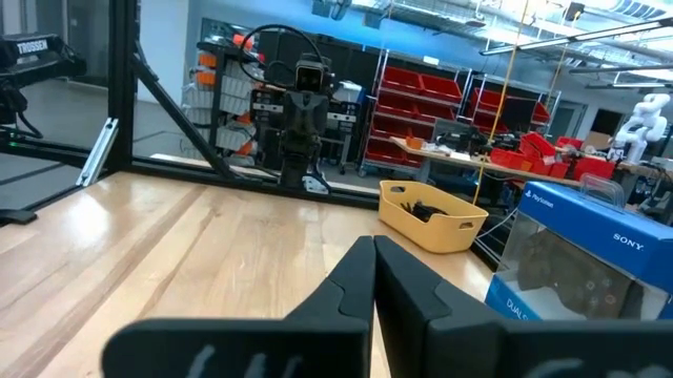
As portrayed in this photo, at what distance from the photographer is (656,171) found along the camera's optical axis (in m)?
2.780

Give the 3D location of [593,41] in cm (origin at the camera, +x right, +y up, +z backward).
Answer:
(351.1, 204.3, -460.3)

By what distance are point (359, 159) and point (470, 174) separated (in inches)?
61.51

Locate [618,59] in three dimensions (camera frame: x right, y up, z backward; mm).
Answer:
(3982, 1854, -4752)

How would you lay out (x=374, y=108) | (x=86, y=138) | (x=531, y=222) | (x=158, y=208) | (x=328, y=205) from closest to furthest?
(x=531, y=222) → (x=158, y=208) → (x=328, y=205) → (x=86, y=138) → (x=374, y=108)

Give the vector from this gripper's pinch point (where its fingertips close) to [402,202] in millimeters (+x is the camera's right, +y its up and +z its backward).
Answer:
(128, -9, -629)

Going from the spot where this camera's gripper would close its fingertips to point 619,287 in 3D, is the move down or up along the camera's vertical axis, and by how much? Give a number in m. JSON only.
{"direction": "down", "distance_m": 0.071}

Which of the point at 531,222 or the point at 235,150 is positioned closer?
the point at 531,222

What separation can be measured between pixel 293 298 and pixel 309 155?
15.26 inches

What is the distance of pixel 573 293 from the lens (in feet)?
1.162

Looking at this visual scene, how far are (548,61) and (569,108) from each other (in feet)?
2.545

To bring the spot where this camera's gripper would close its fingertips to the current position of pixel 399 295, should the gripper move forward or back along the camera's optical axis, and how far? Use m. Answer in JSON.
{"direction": "back", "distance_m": 0.037}

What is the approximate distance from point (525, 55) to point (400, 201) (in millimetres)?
5382

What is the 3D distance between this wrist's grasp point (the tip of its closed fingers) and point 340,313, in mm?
52

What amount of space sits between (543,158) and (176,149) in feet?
11.230

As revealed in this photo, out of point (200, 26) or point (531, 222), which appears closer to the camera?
point (531, 222)

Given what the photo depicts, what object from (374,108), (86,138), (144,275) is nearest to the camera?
(144,275)

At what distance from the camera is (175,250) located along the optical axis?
0.442 m

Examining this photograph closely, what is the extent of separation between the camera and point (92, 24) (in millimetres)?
4171

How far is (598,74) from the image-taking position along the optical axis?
192.91 inches

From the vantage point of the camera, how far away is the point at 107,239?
432mm

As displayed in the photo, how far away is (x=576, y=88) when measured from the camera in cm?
498.1

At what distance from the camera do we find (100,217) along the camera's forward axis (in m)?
0.485

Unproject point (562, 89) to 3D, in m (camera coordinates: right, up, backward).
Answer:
(3.340, 1.495, -5.005)

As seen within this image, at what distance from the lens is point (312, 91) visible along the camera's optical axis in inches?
22.24

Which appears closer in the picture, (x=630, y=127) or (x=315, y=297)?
(x=315, y=297)

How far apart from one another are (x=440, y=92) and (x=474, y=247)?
4088 millimetres
